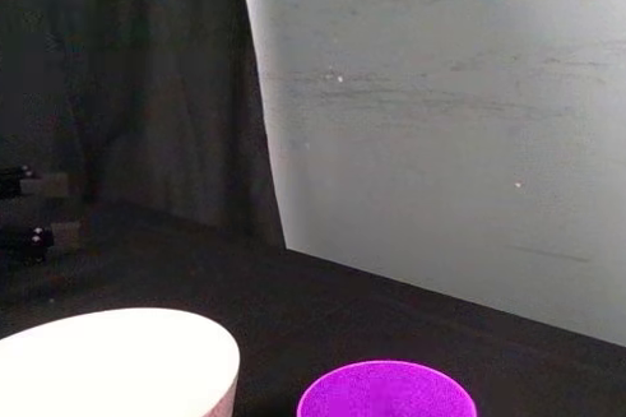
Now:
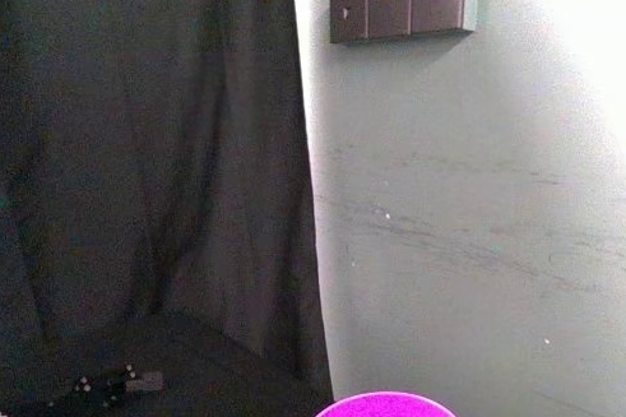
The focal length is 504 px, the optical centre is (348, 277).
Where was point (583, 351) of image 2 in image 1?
[557, 187]
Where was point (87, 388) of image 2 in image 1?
out of view
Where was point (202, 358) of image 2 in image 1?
[138, 229]
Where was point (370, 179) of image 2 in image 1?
[318, 40]
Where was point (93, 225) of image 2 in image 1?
[2, 91]
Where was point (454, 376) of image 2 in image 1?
[421, 248]
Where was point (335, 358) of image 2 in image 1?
hidden
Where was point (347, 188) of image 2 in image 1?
[294, 56]
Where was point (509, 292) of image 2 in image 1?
[474, 137]
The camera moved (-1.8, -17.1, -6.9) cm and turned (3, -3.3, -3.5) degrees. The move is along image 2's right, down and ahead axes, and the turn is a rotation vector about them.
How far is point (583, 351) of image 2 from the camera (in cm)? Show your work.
Same point in image 1: (557, 187)
Lens distortion: small
Without the rotation = (557, 187) rotated by (-3, 3.3, 3.5) degrees = (595, 226)
Shift in y = 226 − 351 = -125 px
Pixels from centre = 226 − 277 = -51 px
Depth = (focal length × move down − pixels from centre × move ahead) / shift = (504 × (-17.1) − (-51) × (-6.9)) / (-125) = (-8618.4 − 351.9) / (-125) = -8970.3 / (-125) = 71.8 cm
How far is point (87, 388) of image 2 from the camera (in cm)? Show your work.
Same point in image 1: out of view, so can't triangulate
Depth by eye ≈ 45.7 cm
